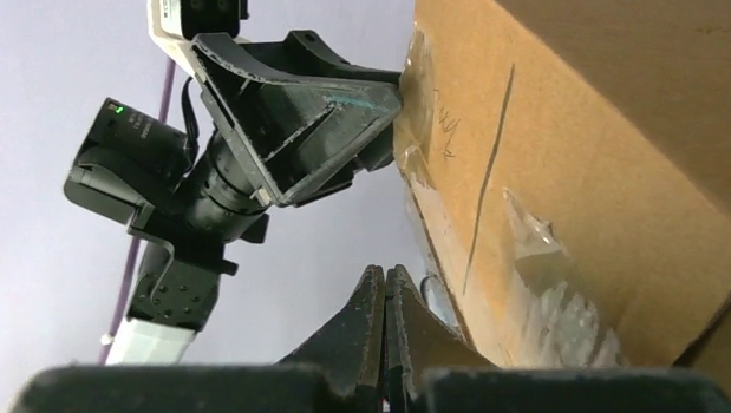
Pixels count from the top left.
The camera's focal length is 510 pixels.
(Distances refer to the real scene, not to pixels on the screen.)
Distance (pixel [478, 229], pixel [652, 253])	8.0 cm
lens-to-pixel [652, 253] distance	8.4 cm
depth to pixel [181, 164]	33.6 cm
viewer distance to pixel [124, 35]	72.0 cm
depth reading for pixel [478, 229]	16.2 cm
